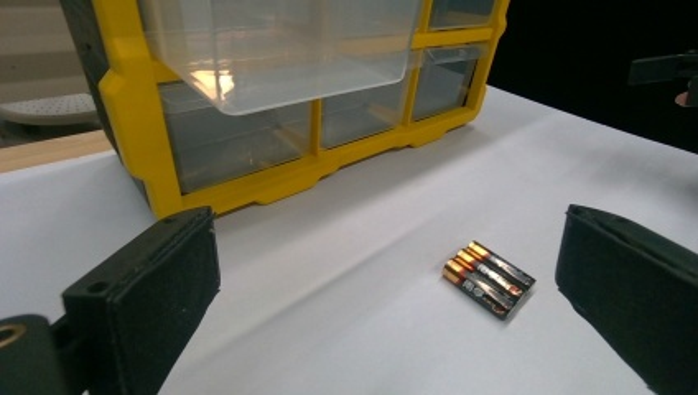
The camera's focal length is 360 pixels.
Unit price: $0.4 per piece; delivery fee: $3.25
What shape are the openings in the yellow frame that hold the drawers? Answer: The openings are roughly rectangular.
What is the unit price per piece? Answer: $0.4 per piece
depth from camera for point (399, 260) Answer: about 0.258 meters
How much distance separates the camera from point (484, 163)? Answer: about 0.391 meters
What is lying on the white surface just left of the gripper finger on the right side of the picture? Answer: A group of batteries
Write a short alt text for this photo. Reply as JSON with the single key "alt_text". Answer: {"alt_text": "View between two black gripper fingers of a few small batteries on a white table, with a yellow-framed drawer organizer behind them."}
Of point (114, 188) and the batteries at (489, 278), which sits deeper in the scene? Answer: point (114, 188)
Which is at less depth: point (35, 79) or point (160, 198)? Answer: point (160, 198)
